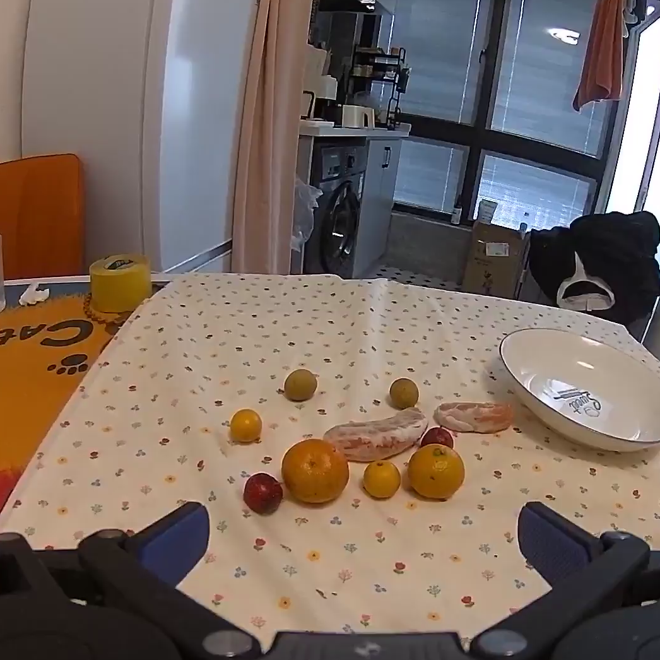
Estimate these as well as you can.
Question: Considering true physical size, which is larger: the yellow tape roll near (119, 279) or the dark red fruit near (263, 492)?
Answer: yellow tape roll

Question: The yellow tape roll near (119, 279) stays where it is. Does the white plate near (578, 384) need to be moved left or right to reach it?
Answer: left

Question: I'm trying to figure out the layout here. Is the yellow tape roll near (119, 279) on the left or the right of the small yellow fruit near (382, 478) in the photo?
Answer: left

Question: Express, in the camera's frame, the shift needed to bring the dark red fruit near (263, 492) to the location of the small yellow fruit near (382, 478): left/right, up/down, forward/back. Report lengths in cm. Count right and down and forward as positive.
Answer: [7.5, -0.5, 2.7]

